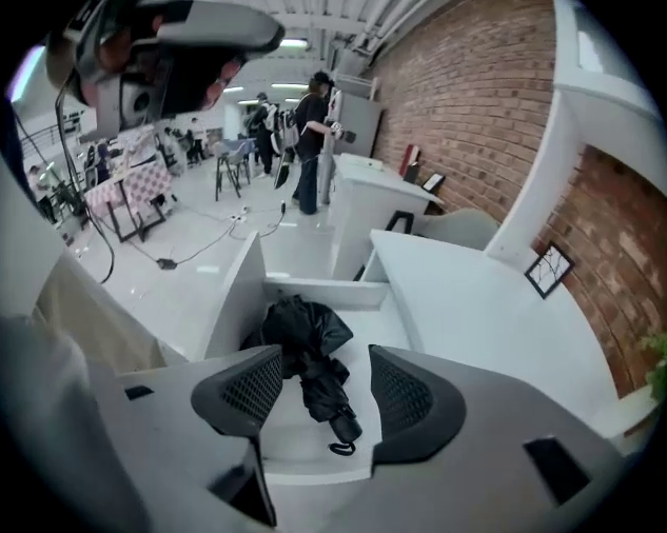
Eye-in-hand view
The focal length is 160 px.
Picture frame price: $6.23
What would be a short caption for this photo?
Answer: Gripper above a black umbrella in a drawer
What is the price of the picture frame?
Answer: The picture frame costs $6.23.
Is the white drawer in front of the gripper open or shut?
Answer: It is open.
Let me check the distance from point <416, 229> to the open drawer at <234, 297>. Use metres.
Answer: ~0.908 m
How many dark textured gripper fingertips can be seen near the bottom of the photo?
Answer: There are two dark textured gripper fingertips.
